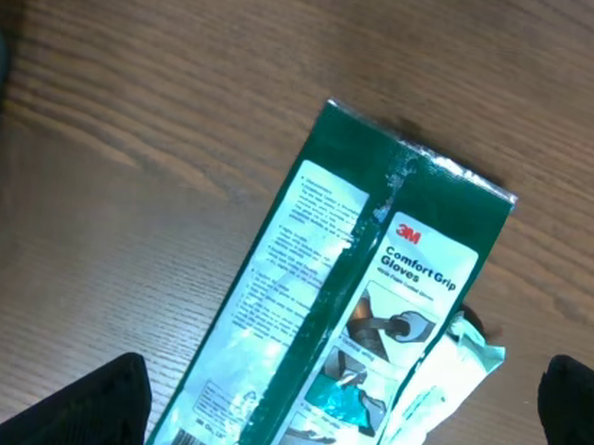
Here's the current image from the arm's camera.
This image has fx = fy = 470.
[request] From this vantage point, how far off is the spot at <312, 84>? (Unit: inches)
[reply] 12.4 inches
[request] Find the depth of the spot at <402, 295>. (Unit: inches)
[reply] 11.4 inches
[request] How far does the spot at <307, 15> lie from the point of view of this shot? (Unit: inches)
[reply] 12.3 inches
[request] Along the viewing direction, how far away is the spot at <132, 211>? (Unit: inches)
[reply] 12.7 inches
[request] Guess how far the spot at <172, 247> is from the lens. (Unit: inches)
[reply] 12.8 inches
